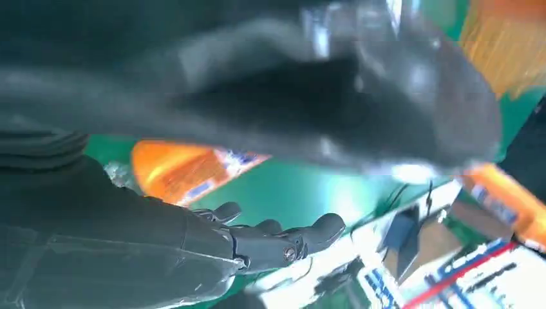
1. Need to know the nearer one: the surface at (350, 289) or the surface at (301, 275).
the surface at (301, 275)
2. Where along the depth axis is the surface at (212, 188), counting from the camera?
12.2 inches
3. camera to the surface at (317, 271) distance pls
33.5 inches
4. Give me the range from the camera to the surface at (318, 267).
32.7 inches
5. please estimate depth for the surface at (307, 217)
23.5 inches
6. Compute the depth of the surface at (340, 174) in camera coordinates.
20.8 inches
